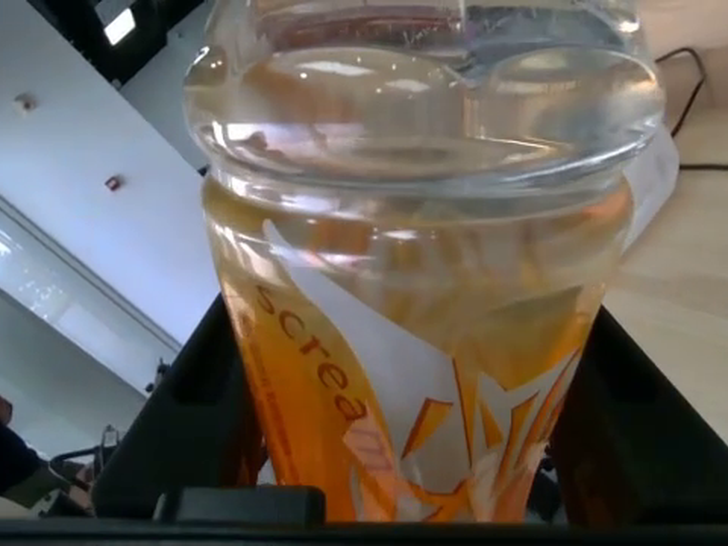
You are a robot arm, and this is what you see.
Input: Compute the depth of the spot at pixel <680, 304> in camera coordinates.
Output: around 41.5 cm
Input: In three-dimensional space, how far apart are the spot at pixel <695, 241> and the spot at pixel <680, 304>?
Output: around 7.2 cm
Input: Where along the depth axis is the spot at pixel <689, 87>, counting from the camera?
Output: around 62.0 cm
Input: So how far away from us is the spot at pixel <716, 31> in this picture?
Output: around 63.6 cm
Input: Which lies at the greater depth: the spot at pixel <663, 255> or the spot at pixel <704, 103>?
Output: the spot at pixel <704, 103>
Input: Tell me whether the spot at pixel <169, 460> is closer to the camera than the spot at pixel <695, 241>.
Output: yes
